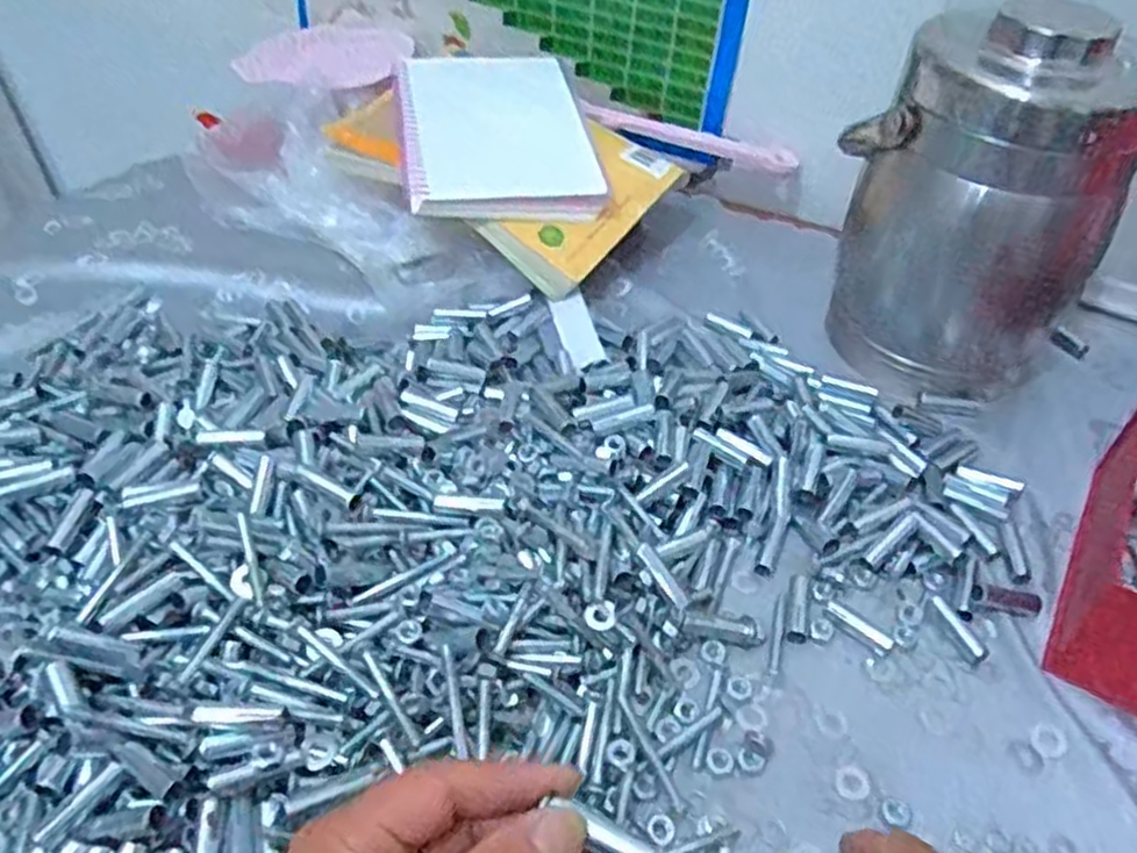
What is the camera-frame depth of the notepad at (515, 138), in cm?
69.9
